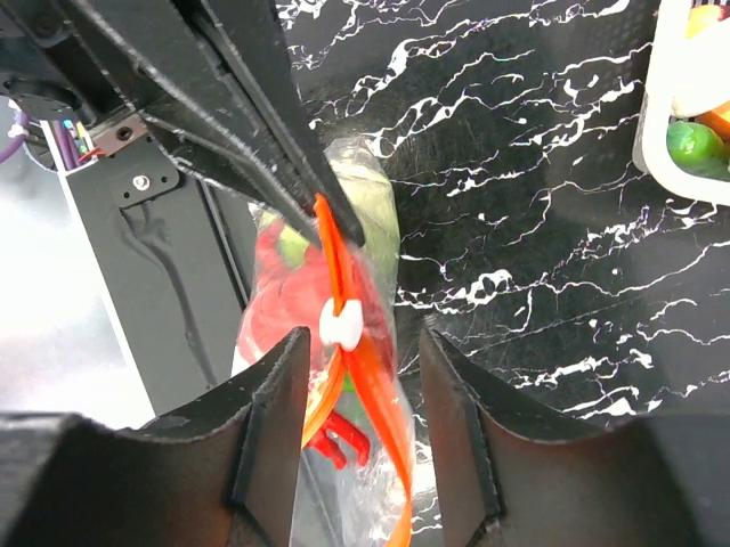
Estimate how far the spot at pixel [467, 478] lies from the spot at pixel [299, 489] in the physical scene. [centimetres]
39.9
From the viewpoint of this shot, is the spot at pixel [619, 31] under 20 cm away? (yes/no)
no
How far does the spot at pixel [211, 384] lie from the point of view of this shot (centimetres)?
42.6
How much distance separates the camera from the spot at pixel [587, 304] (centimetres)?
39.4
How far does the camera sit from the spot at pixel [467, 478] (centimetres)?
7.6
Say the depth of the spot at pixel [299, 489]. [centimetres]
42.7
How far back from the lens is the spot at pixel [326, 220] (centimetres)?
13.1
